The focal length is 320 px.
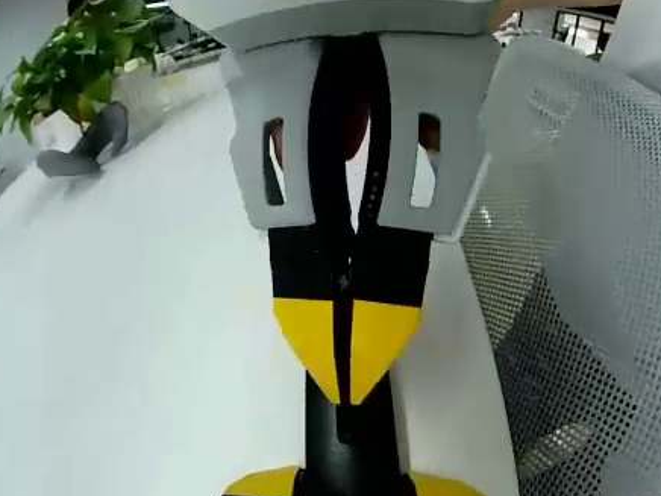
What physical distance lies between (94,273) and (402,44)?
10.78 inches

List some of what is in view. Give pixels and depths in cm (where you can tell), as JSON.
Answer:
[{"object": "round white table", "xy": [100, 376], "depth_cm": 15.2}, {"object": "potted plant", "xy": [70, 65]}]

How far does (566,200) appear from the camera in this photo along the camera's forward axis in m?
0.183

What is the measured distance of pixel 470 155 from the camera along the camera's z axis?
0.280ft

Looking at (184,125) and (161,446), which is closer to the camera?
(161,446)

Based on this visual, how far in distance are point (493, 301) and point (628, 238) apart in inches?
4.75

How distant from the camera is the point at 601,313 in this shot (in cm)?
14.1

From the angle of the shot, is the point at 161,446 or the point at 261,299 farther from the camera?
the point at 261,299

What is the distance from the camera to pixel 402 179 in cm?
9.2

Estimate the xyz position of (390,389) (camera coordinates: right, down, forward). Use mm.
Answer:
(27, 63, 133)

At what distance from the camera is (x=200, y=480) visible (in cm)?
11.0

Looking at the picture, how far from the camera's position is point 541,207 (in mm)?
206

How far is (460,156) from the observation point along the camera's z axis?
3.39 inches

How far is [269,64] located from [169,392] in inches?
6.22

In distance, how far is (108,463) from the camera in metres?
0.112

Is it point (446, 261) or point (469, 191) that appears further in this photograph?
point (446, 261)

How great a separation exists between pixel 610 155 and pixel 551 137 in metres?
0.059

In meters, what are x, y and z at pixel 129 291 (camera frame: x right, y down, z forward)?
(-0.148, 0.024, 0.202)
